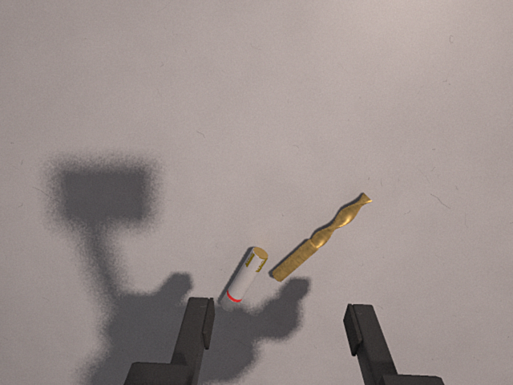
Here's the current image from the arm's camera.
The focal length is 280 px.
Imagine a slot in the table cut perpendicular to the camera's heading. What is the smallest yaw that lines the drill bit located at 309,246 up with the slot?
48 degrees

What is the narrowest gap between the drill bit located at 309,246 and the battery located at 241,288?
0.008m

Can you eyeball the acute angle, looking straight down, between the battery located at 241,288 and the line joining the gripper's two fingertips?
64 degrees

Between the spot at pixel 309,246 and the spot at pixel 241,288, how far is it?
0.046m

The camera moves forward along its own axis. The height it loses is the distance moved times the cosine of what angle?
21 degrees

